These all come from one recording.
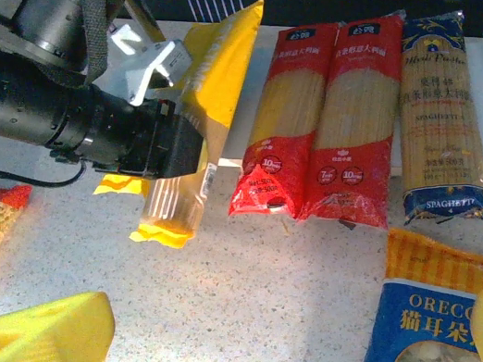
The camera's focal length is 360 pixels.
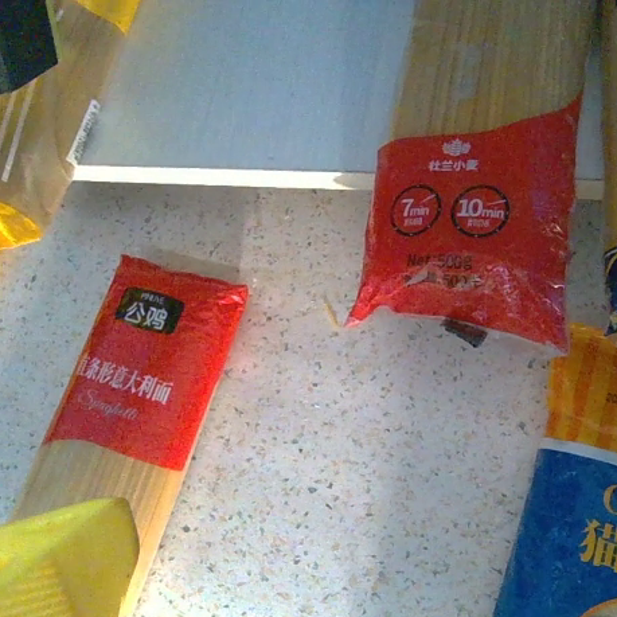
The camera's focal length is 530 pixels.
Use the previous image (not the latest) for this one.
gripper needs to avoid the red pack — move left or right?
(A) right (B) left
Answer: B
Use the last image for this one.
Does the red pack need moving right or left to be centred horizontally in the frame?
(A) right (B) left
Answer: B
